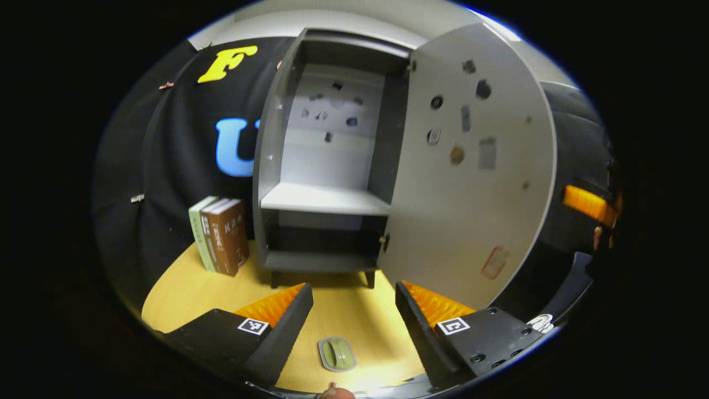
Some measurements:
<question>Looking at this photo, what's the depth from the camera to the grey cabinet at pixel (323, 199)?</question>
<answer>0.479m</answer>
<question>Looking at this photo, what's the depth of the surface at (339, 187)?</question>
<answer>0.707m</answer>
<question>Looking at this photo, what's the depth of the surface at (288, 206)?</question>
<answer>0.387m</answer>
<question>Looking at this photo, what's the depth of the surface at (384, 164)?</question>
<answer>0.580m</answer>
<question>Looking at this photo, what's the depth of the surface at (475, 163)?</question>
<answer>0.212m</answer>
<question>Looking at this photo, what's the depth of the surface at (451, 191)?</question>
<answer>0.263m</answer>
